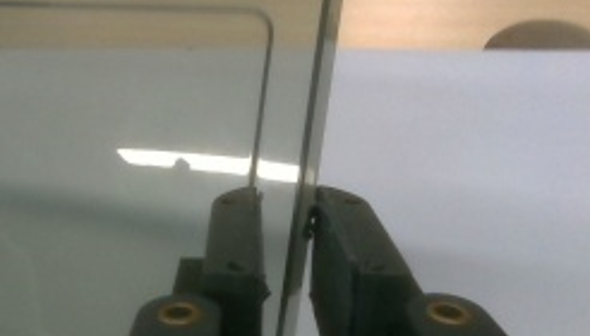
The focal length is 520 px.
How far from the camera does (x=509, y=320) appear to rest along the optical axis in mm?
157

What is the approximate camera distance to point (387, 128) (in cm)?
19.9

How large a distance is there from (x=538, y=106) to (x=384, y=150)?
2.14 inches

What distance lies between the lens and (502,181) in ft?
0.593

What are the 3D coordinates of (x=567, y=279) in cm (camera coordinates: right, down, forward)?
(8.0, 3.3, 16.1)

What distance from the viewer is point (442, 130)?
194 mm

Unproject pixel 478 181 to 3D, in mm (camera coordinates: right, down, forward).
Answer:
(61, 5, 182)

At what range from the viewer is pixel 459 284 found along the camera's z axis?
16.5 cm

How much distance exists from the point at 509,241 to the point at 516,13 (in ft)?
0.389

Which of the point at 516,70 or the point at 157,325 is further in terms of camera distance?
the point at 516,70

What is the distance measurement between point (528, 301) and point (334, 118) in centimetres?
9.1

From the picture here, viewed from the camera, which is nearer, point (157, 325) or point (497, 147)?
point (157, 325)

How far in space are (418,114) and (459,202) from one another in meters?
0.039

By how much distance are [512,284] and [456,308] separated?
0.347 feet

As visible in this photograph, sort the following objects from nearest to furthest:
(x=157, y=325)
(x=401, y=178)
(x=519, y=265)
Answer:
(x=157, y=325) → (x=519, y=265) → (x=401, y=178)

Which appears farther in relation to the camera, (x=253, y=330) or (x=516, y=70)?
(x=516, y=70)

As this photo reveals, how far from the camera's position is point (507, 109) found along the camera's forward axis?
0.195 metres

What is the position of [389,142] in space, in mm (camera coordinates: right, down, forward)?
(34, -9, 196)

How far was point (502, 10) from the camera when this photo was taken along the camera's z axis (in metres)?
0.244

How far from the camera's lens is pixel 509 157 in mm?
185

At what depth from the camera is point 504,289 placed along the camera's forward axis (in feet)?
0.531

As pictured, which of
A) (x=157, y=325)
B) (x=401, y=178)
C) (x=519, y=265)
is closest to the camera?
(x=157, y=325)

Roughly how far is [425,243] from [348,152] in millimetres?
44
